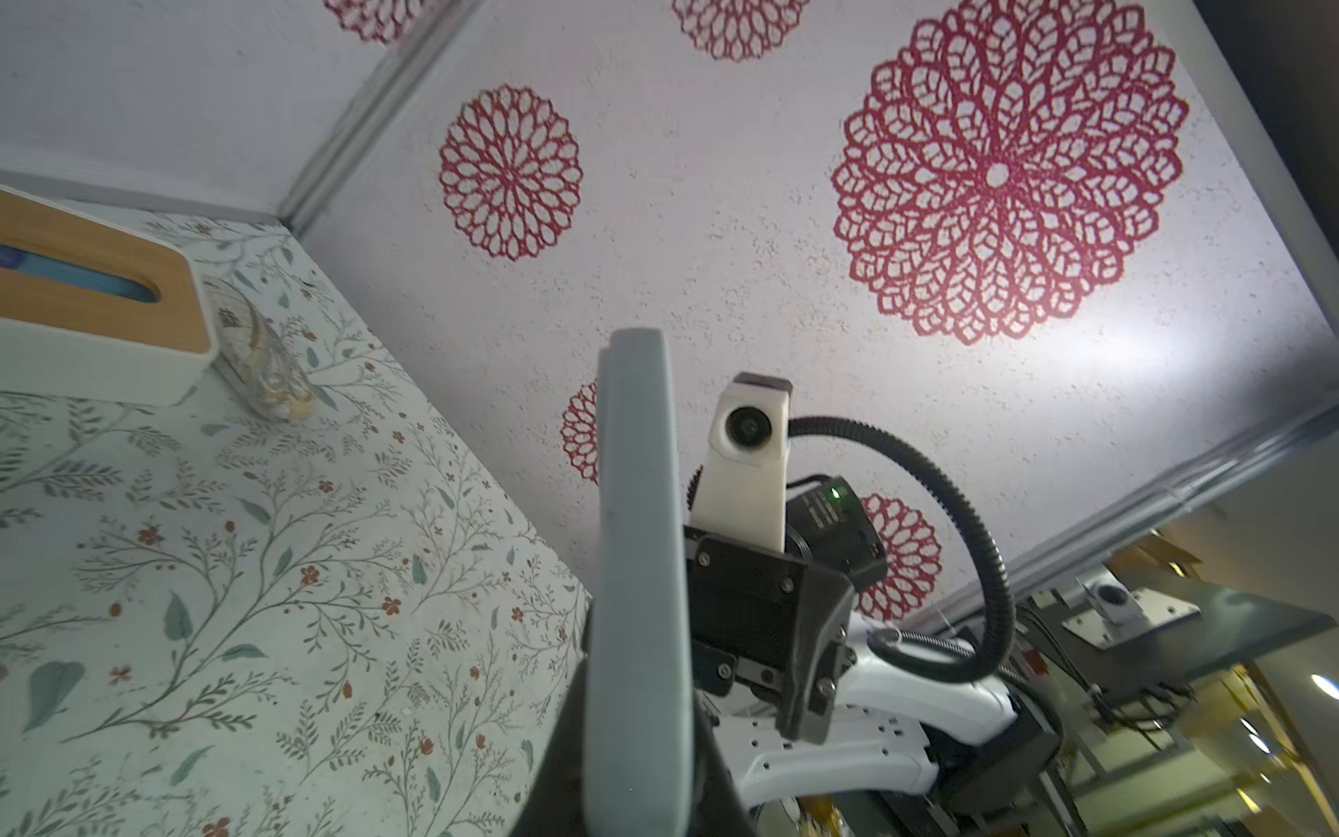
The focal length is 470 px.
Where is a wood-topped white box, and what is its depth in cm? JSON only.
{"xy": [95, 319], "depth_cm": 32.2}
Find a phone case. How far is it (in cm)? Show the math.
Location: (637, 566)
Endpoints: (598, 581), (686, 583)
Size in the image = sqrt((686 - 598)^2 + (583 - 581)^2) = 88 px
Real size: about 1.3 cm
Depth = focal length * real size / size in the image = 470 * 1.3 / 88 = 6.9 cm
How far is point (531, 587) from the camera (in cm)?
61.3
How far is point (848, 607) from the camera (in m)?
0.210
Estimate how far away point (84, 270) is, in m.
0.341
